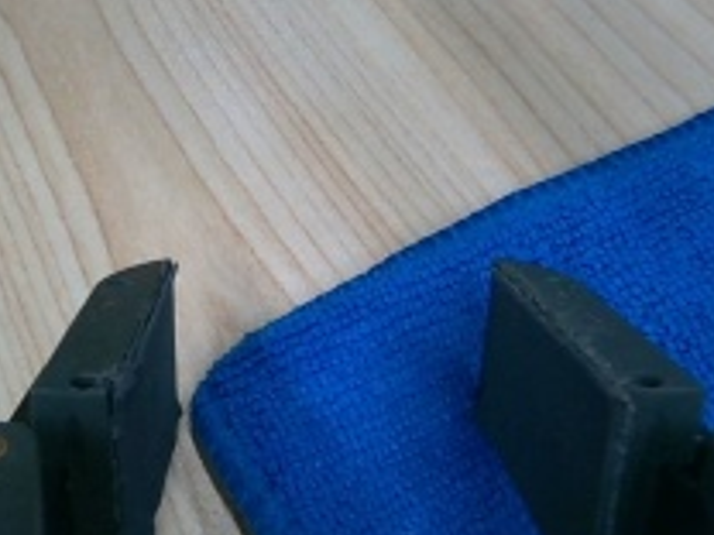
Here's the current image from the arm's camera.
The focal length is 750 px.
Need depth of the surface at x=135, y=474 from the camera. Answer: The estimated depth of the surface at x=135, y=474 from the camera is 7cm.
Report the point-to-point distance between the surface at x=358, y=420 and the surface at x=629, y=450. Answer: The 3D distance between the surface at x=358, y=420 and the surface at x=629, y=450 comes to 5cm.
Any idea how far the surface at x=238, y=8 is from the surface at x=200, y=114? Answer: The surface at x=238, y=8 and the surface at x=200, y=114 are 3cm apart.
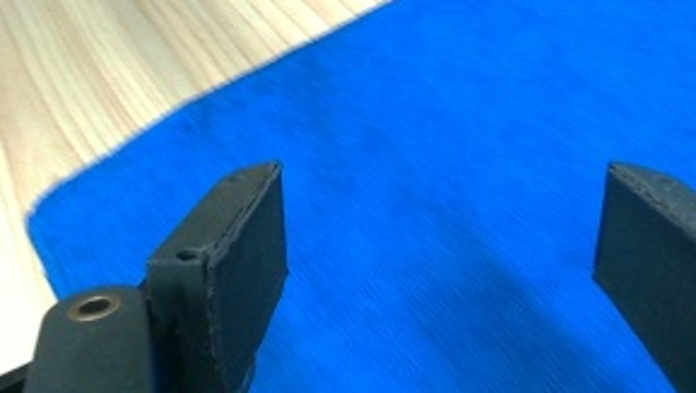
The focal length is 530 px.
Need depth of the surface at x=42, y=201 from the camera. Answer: The estimated depth of the surface at x=42, y=201 from the camera is 18cm.
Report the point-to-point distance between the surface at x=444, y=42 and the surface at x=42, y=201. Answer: The 3D distance between the surface at x=444, y=42 and the surface at x=42, y=201 comes to 15cm.
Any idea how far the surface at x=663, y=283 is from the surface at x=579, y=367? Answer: The surface at x=663, y=283 and the surface at x=579, y=367 are 6cm apart.
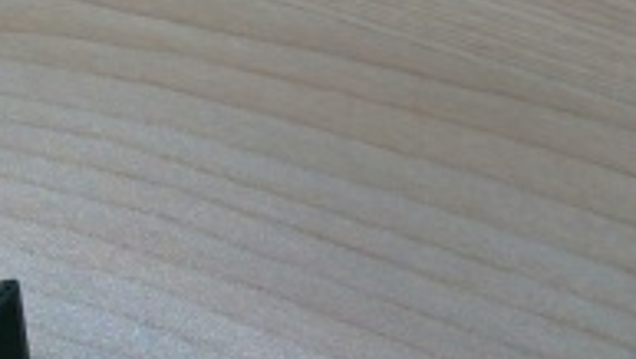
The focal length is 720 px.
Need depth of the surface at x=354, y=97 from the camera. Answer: The estimated depth of the surface at x=354, y=97 from the camera is 13cm.
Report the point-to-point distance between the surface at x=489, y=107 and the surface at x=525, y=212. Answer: The 3D distance between the surface at x=489, y=107 and the surface at x=525, y=212 comes to 2cm.
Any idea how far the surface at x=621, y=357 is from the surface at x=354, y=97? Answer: The surface at x=621, y=357 and the surface at x=354, y=97 are 6cm apart.
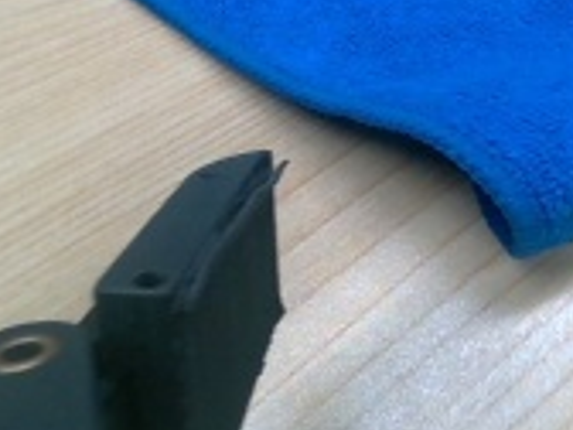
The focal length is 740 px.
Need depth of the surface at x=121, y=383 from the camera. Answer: The estimated depth of the surface at x=121, y=383 from the camera is 7cm.
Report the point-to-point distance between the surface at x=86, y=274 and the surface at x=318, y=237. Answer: The 3D distance between the surface at x=86, y=274 and the surface at x=318, y=237 comes to 5cm.
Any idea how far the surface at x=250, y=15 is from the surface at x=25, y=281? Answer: The surface at x=250, y=15 and the surface at x=25, y=281 are 8cm apart.
